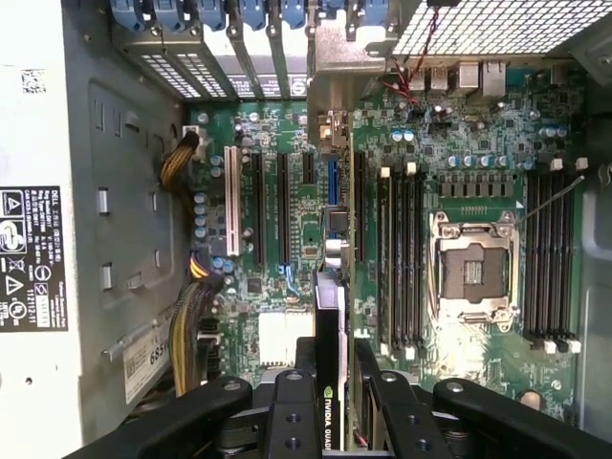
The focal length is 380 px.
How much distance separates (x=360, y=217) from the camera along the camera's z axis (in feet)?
0.990

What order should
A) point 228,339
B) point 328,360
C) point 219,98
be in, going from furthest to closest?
point 228,339
point 219,98
point 328,360

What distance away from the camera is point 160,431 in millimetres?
85

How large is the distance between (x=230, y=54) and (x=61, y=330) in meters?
0.166

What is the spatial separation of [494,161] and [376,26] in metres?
0.171

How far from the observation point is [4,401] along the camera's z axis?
171 mm

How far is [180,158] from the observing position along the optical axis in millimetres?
239

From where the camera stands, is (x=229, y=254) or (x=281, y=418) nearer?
(x=281, y=418)

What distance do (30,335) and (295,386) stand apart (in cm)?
13.5

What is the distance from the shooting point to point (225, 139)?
0.994 ft

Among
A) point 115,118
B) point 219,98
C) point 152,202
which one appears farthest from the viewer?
point 219,98

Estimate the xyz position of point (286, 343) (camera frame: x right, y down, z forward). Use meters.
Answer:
(-0.017, 0.091, 0.313)

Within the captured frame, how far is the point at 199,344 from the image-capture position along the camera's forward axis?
29.9 centimetres

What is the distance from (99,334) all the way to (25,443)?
0.184 ft

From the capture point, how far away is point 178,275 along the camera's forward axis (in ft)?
0.955

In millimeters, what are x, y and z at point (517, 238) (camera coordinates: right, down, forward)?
(175, 4, 311)

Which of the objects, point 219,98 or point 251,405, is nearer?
point 251,405

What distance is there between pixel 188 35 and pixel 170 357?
0.186 metres

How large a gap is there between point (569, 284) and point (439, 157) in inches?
6.01

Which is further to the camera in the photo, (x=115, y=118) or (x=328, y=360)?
(x=115, y=118)

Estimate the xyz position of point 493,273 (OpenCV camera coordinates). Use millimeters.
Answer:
(156, 33, 313)

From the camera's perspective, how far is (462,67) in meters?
0.274

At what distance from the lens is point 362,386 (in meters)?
0.123
